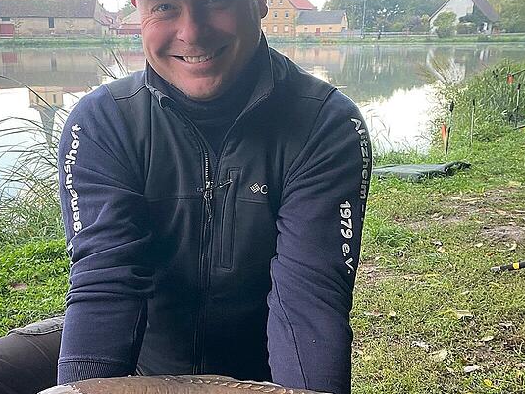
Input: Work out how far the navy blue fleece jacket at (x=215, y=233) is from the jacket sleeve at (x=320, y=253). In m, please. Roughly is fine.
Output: 0.2 m
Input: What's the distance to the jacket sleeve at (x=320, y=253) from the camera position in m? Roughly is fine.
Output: 1.5 m
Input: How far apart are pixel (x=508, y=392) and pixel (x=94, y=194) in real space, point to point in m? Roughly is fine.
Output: 1.1 m
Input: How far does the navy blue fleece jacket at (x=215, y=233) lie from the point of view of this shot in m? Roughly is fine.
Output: 1.6 m
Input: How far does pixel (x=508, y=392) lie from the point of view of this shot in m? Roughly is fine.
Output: 2.2 m
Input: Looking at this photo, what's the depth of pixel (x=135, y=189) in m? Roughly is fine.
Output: 1.6 m
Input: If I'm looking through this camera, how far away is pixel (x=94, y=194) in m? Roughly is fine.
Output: 1.6 m
